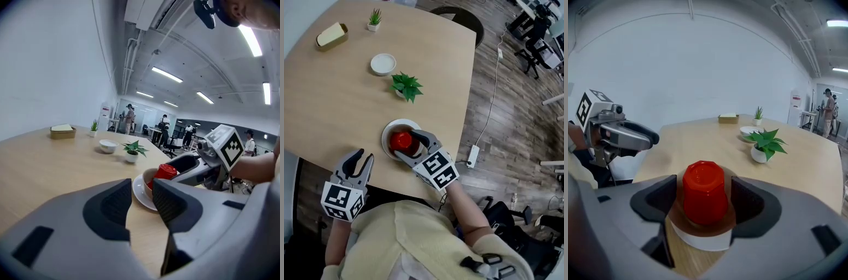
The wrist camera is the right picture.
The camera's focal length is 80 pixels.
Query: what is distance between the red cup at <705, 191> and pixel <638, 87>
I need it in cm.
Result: 97.6 centimetres
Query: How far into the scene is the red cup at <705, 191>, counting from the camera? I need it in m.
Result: 0.069 metres
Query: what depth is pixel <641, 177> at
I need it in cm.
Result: 18.7 centimetres
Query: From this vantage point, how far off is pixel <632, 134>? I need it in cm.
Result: 10.3 centimetres
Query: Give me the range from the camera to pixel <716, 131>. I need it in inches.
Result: 18.8 inches
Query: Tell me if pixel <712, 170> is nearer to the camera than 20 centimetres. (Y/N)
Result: Y
